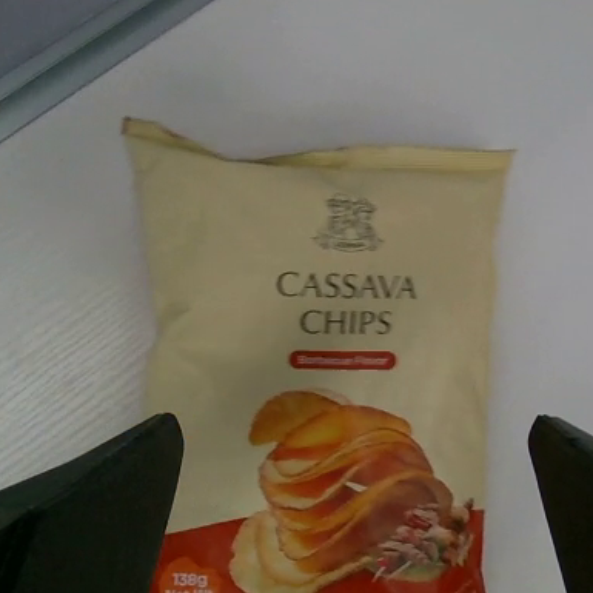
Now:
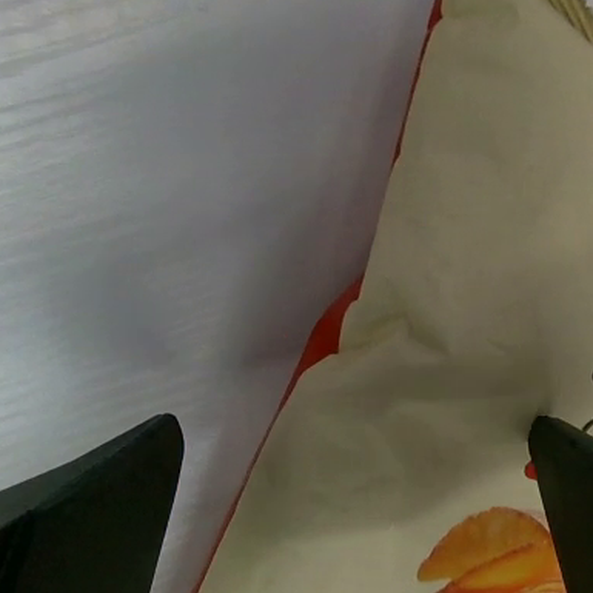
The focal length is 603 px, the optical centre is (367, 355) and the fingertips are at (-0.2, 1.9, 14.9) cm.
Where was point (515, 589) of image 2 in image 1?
[334, 445]
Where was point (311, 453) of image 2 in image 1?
[162, 390]
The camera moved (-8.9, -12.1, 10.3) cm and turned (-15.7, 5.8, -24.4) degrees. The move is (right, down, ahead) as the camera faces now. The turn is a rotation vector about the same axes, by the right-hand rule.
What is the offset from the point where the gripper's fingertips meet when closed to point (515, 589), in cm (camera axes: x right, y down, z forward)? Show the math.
In image 1: (334, 445)
Lens distortion: small
Without the rotation = (334, 445) rotated by (15.7, -5.8, 24.4) degrees = (274, 249)
Shift in y = 249 − 589 = -340 px
Pixels from centre = 249 − 355 = -106 px
Depth = (focal length × move down − pixels from centre × move ahead) / shift = (603 × (-12.1) − (-106) × 10.3) / (-340) = (-7296.3 − (-1091.8)) / (-340) = -6204.5 / (-340) = 18.2 cm
Right of the camera = (x − centre x) × depth / focal length = (515 − 367) × 18.2 / 603 = 4.5 cm
Down from the camera = (y − centre y) × depth / focal length = (589 − 355) × 18.2 / 603 = 7.1 cm
From the fingertips = (right, down, depth) − fingertips = (4.5, 7.1, 18.2) − (-0.2, 1.9, 14.9) = (4.7, 5.2, 3.3) cm
Would closing now pinch that exact spot? no
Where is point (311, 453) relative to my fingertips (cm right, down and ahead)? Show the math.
In image 1: (162, 390)
Lens distortion: small
Without the rotation = (162, 390) rotated by (15.7, -5.8, 24.4) degrees = (123, 115)
Shift in y = 115 − 453 = -338 px
Pixels from centre = 115 − 355 = -240 px
Depth = (focal length × move down − pixels from centre × move ahead) / shift = (603 × (-12.1) − (-240) × 10.3) / (-338) = (-7296.3 − (-2472)) / (-338) = -4824.3 / (-338) = 14.3 cm
Right of the camera = (x − centre x) × depth / focal length = (311 − 367) × 14.3 / 603 = -1.3 cm
Down from the camera = (y − centre y) × depth / focal length = (453 − 355) × 14.3 / 603 = 2.3 cm
From the fingertips = (right, down, depth) − fingertips = (-1.3, 2.3, 14.3) − (-0.2, 1.9, 14.9) = (-1.1, 0.4, -0.6) cm
Would closing now pinch that exact spot? yes
